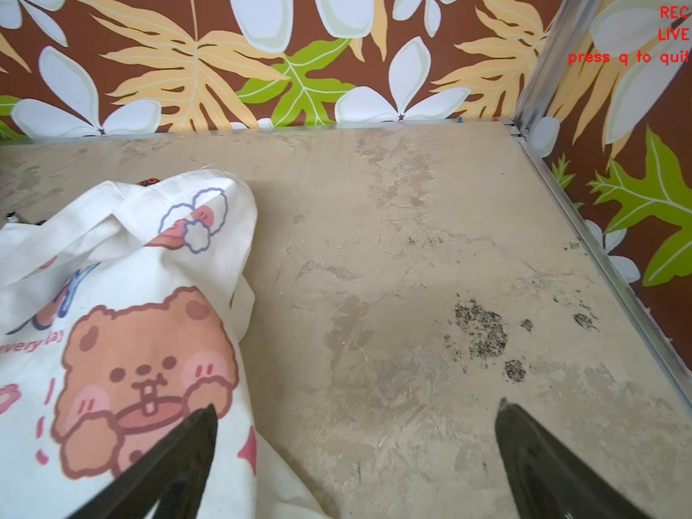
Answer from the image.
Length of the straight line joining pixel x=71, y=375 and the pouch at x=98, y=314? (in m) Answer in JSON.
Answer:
{"result_m": 0.035}
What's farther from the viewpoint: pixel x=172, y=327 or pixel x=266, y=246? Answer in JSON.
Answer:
{"result": "pixel x=266, y=246"}
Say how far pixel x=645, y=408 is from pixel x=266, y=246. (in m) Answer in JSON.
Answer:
{"result_m": 0.392}
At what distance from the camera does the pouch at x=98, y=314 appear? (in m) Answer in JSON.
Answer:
{"result_m": 0.189}
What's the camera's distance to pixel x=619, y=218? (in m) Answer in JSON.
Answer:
{"result_m": 0.372}
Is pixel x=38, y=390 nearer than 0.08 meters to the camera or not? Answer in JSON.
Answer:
{"result": false}
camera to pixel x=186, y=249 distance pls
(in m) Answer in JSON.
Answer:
{"result_m": 0.219}
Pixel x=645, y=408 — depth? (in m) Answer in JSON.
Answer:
{"result_m": 0.246}
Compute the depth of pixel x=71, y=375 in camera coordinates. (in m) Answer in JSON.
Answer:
{"result_m": 0.182}
